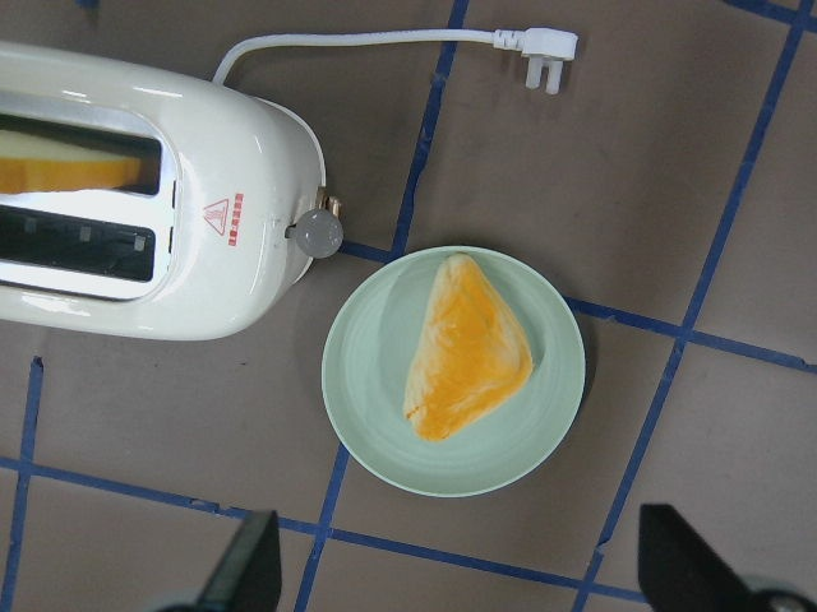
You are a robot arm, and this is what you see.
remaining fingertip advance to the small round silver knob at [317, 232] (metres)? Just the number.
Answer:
0.143
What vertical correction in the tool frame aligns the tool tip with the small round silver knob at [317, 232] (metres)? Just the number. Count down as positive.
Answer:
-0.079
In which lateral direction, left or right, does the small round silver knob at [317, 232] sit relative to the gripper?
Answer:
left
